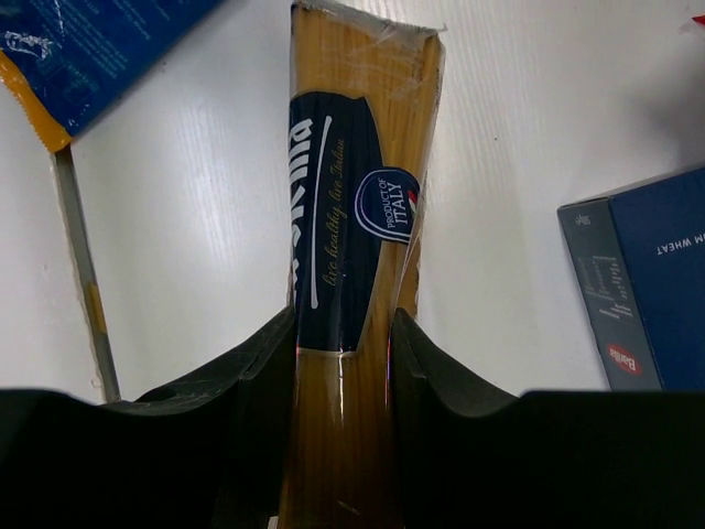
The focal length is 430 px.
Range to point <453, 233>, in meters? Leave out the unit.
0.301
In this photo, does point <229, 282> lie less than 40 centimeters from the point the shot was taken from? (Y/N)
Y
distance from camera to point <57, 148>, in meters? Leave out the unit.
0.315
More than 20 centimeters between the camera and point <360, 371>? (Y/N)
N
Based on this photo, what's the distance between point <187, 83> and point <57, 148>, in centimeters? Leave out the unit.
10.8
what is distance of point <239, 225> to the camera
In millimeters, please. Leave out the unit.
313
